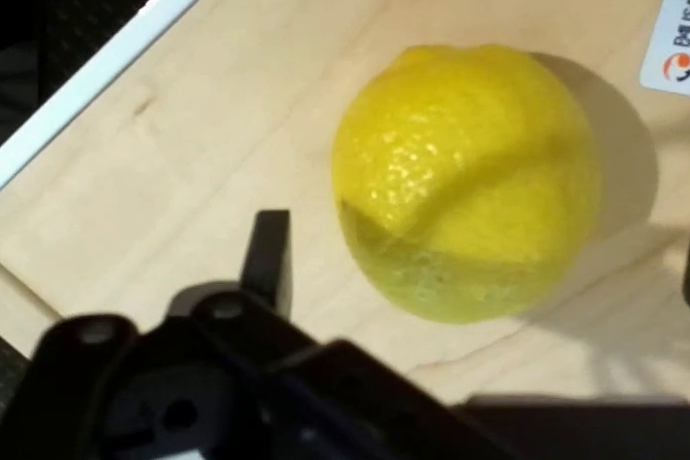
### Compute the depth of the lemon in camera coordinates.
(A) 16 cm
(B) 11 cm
A

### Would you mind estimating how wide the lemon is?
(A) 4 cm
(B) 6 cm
B

